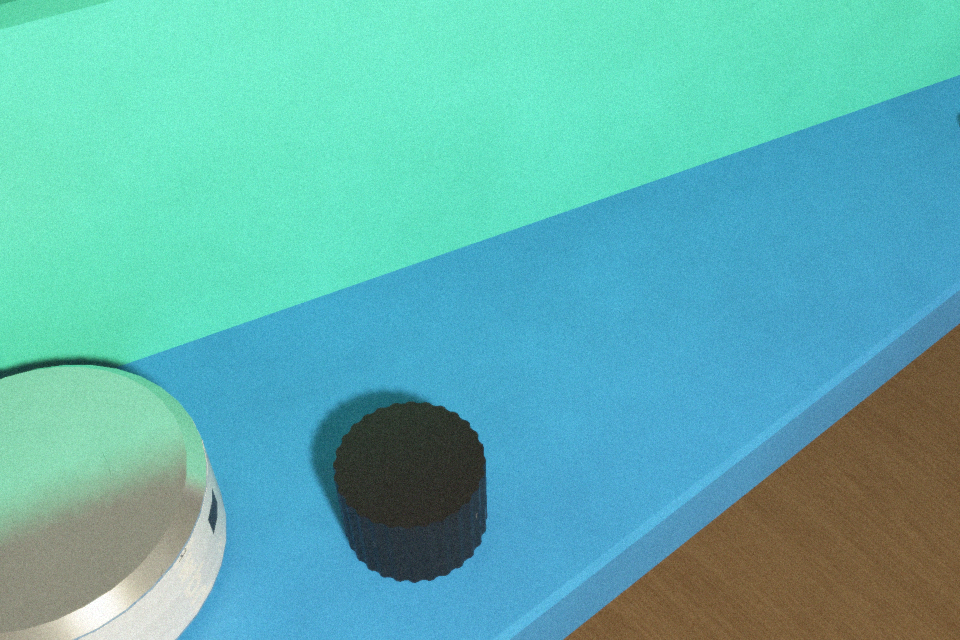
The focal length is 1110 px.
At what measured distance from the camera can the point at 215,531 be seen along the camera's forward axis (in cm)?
28.5

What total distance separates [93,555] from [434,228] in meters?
0.15

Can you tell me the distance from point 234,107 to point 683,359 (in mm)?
152

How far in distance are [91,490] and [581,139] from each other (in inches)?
7.41

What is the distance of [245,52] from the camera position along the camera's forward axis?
287mm

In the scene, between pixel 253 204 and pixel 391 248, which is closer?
pixel 253 204

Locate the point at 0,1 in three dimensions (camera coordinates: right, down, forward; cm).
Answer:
(-20.6, -13.7, 47.6)

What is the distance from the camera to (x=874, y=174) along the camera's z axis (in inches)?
15.57

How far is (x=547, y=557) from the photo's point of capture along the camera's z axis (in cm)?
29.6

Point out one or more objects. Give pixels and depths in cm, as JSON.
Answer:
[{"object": "cap", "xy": [412, 490], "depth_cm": 27.9}]

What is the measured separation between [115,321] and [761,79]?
9.00 inches

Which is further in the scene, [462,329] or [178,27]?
[462,329]

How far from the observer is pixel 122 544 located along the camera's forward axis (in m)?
0.26

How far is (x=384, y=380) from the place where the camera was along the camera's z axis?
13.28 inches

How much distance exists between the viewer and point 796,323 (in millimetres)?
349

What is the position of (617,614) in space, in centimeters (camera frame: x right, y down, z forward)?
(15.0, 32.2, 121.2)

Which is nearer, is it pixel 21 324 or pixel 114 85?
pixel 114 85

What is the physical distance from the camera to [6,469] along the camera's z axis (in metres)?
0.28
